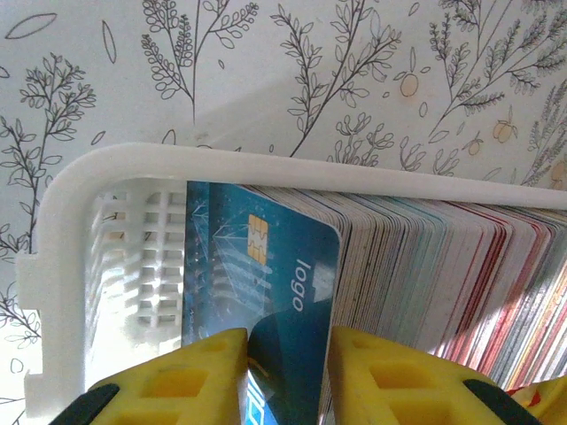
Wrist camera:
**What's the distance to pixel <384, 342> from the camera position? (in inches) Reply in plain English.**
It's 3.1 inches away.

**So how far away from us is pixel <529, 222> in this picture? (in inches) Reply in plain English.**
Estimated at 4.7 inches.

**How far is pixel <515, 169> from where the picture was taken? (in inches) Reply in plain English.**
Looks like 7.4 inches.

